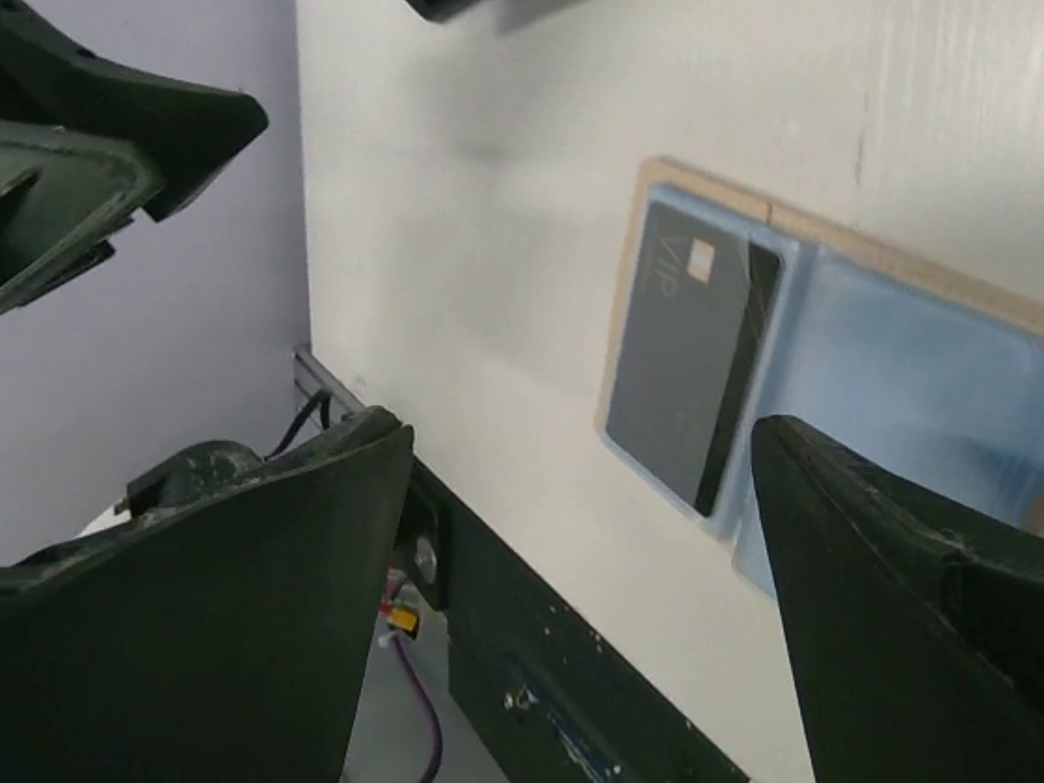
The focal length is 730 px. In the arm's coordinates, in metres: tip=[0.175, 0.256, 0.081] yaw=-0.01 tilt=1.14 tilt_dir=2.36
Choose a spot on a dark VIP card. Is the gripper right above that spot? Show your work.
Dark VIP card: at (704, 283)
Spot straight below the gripper: (809, 386)
Error right in the image ≈ -0.040 m
Error up in the image ≈ 0.023 m
Image right, in the arm's axes = (cos(yaw), sin(yaw)) = (cos(-0.01), sin(-0.01)) = (1.000, -0.010)
Image up, in the arm's axes = (-sin(yaw), cos(yaw)) = (0.010, 1.000)
Move = error right * image right + error up * image up = -0.040 * (1.000, -0.010) + 0.023 * (0.010, 1.000) = (-0.040, 0.023) m
New position = tip + move = (0.175, 0.256) + (-0.040, 0.023) = (0.135, 0.279) m
Distance to move = sqrt((-0.040)^2 + 0.023^2) = 0.046 m
Lined up (within 0.02 m)? 0.046 >= 0.02, so no
